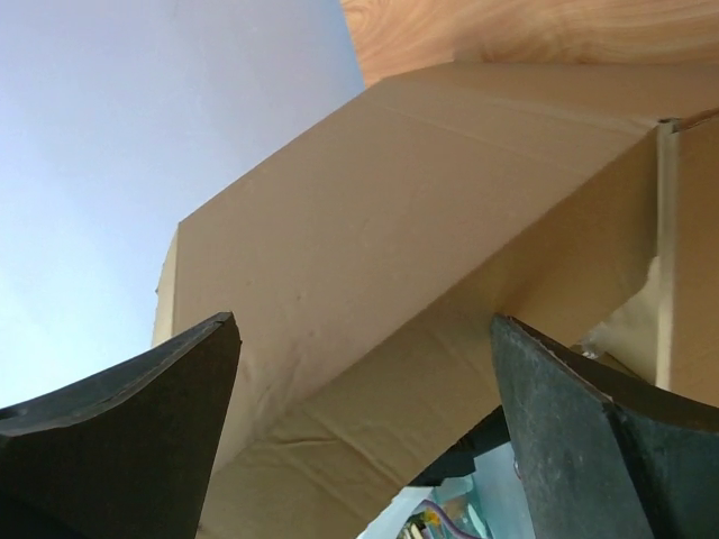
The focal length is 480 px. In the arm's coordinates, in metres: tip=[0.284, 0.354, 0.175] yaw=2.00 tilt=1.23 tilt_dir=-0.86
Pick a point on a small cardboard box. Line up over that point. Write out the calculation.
Small cardboard box: at (488, 193)
Going straight down, the gripper lands at: (350, 324)
Gap right in the picture: about -0.022 m (measured in the arm's xy plane; from this camera angle, the point appears right of the landing spot)
Gap up in the picture: about 0.009 m
Picture right, in the arm's axes = (cos(yaw), sin(yaw)) = (cos(2.00), sin(2.00)) = (-0.416, 0.909)
Picture up, in the arm's axes = (-sin(yaw), cos(yaw)) = (-0.909, -0.416)
Move = gap right * picture right + gap up * picture up = -0.022 * (-0.416, 0.909) + 0.009 * (-0.909, -0.416) = (0.001, -0.024) m
Target = tip + move = (0.284, 0.354) + (0.001, -0.024) = (0.285, 0.330) m
Distance to move = sqrt(0.001^2 + (-0.024)^2) = 0.024 m
Lined up before moving (within 0.02 m)? 0.024 >= 0.02, so no
